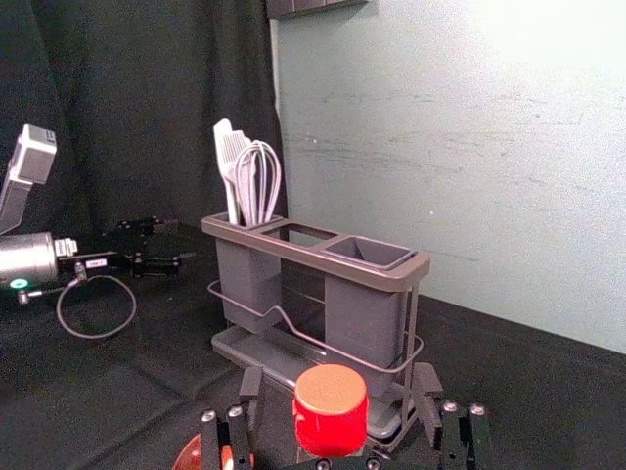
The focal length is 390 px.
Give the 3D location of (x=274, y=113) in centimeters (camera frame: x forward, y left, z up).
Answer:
(98.8, 9.8, 31.5)

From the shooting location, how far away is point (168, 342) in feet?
1.531

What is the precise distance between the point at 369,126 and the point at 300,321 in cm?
52.3

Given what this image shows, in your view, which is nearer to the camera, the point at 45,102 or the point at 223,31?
the point at 45,102

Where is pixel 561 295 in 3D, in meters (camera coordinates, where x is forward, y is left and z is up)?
(0.721, -0.471, -0.112)

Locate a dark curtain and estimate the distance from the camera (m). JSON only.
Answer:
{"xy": [148, 117], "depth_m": 0.860}

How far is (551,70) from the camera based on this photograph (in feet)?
2.087

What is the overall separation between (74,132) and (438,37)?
2.440ft

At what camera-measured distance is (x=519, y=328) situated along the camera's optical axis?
0.485 meters

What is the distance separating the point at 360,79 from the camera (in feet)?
2.783

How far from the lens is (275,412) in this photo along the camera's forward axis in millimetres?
365

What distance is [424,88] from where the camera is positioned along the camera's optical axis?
2.523 ft

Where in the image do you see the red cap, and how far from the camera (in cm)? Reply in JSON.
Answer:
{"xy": [332, 405], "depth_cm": 13.9}

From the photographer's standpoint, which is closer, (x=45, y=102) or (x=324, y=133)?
(x=45, y=102)

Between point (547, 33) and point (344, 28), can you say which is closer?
point (547, 33)

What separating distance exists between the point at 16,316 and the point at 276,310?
38.0 cm

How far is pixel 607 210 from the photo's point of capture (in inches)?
25.22

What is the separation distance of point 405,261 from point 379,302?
0.036 m

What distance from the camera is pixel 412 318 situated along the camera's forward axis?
0.297m
